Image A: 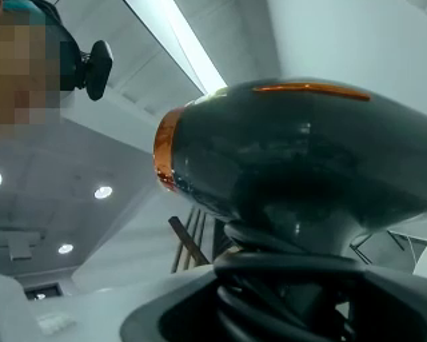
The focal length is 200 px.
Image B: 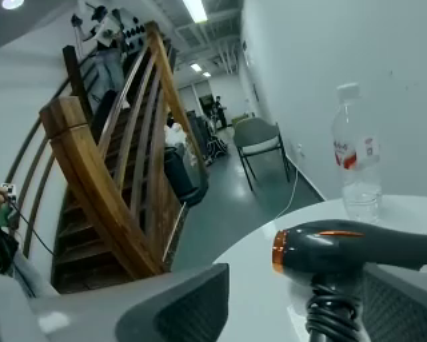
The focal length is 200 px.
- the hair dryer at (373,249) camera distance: 145 mm
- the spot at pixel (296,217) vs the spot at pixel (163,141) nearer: the spot at pixel (296,217)
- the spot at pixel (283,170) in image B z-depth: 2451 mm
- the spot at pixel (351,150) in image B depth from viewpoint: 223 mm
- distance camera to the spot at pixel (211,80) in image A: 1404 mm
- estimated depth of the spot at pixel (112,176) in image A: 3237 mm
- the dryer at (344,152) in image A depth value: 66 mm
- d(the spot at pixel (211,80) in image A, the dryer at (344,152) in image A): 1481 mm
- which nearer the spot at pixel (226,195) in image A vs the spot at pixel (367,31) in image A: the spot at pixel (226,195) in image A
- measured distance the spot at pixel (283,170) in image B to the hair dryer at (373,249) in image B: 2420 mm
